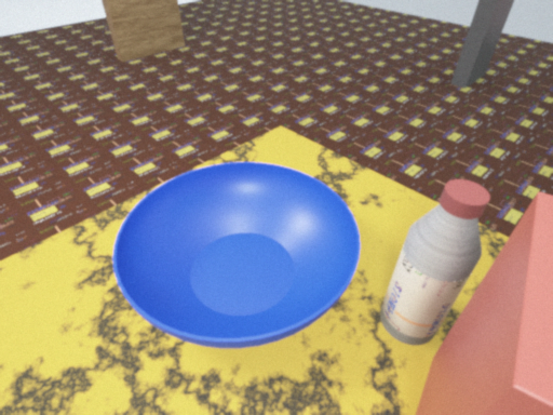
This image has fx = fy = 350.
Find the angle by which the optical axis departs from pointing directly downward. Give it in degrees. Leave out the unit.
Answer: 49
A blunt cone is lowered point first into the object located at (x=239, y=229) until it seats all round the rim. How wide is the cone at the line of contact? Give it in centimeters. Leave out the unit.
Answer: 24
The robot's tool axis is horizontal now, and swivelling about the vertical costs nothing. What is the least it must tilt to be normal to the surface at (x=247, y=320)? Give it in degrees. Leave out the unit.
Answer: 62
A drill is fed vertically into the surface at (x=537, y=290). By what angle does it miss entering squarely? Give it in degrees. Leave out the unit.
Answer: 0
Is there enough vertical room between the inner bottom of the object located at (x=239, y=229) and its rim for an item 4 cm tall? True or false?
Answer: True
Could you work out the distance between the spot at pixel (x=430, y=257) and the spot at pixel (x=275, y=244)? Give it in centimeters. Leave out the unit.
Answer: 20
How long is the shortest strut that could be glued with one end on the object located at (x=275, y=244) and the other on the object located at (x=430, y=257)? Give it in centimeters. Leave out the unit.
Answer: 3
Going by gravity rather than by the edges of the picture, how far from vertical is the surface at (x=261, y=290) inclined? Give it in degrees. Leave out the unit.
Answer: 90
